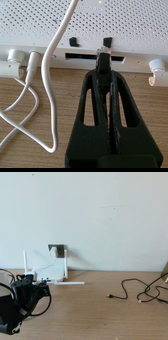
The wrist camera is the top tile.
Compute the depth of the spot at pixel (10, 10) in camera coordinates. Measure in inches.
I'd estimate 6.5 in.

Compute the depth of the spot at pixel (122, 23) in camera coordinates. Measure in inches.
I'd estimate 6.4 in.

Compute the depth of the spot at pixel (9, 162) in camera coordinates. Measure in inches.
I'd estimate 5.3 in.

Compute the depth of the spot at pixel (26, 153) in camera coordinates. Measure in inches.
I'd estimate 5.5 in.

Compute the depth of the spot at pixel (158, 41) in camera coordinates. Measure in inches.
I'd estimate 6.0 in.

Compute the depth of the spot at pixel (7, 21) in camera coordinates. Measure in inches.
I'd estimate 6.3 in.

